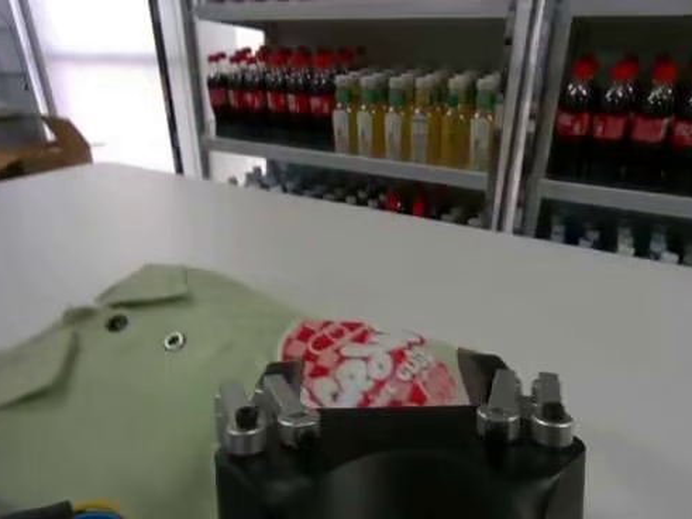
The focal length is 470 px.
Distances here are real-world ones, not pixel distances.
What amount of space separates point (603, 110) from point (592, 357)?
746 millimetres

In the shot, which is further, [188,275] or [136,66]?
[136,66]

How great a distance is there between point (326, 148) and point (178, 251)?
2.625ft

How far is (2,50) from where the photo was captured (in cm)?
282.6

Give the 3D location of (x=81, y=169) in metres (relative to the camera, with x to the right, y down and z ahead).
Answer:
(-0.474, -0.160, 0.864)

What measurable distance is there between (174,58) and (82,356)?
87.68 inches

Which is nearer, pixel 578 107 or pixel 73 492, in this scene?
pixel 73 492

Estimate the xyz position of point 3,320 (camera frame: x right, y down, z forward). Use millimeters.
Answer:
(-301, 54, 426)

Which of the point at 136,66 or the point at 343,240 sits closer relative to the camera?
the point at 343,240

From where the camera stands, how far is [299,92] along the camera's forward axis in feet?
4.108

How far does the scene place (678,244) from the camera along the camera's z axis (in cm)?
103.6

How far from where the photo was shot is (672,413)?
0.980ft

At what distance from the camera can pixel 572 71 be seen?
3.043 feet

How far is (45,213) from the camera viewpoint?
66.7 cm

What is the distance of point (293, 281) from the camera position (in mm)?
476

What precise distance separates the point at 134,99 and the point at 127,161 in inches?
14.99

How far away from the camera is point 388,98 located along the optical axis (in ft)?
3.844
